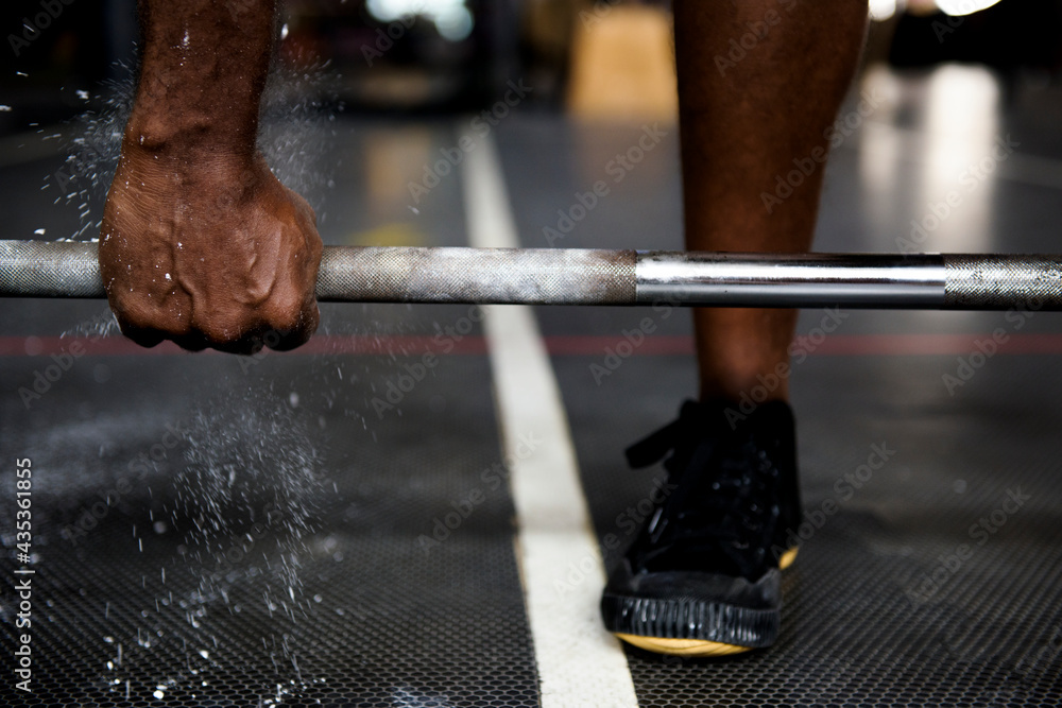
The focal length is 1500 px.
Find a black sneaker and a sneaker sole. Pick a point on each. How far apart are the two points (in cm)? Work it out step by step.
Black sneaker: at (712, 535), depth ≈ 91.6 cm
Sneaker sole: at (695, 643), depth ≈ 86.7 cm
Gap across the image ≈ 5.9 cm
Depth gap = 91.6 − 86.7 = 4.9 cm
Straight-line distance = √(gap across the image² + depth gap²) = √(5.9² + 4.9²) = 7.7 cm
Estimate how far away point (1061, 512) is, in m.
1.065
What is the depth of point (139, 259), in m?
0.766
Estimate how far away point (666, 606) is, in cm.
87.8
